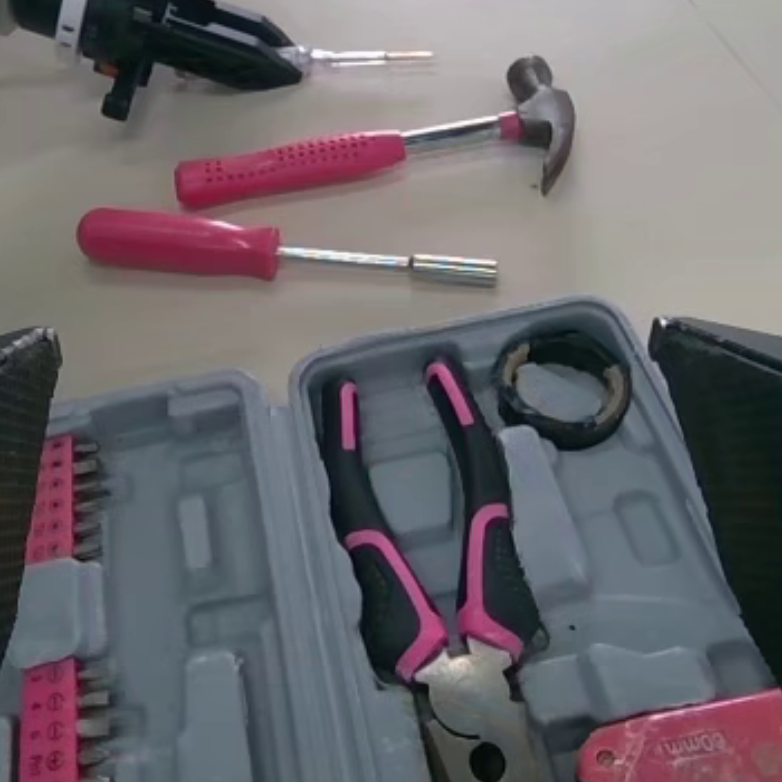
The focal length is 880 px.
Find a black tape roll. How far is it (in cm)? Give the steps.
Position in the image: (559, 349)
Opposite edges: (499, 356), (622, 415)
Span in pixels = √((622 − 499)² + (415 − 356)²) = 136 px
Actual span ≈ 4.3 cm
Distance = focal length × actual span ÷ span in pixels = 880 × 4.3 ÷ 136 = 27.8 cm
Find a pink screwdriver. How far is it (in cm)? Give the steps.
Position in the image: (117, 237)
Opposite edges: (77, 232), (495, 274)
Span in pixels = √((495 − 77)² + (274 − 232)²) = 420 px
Actual span ≈ 17.8 cm
Distance = focal length × actual span ÷ span in pixels = 880 × 17.8 ÷ 420 = 37.3 cm
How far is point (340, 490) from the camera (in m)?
0.274
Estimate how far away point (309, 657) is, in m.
0.240
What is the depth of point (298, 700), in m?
0.235
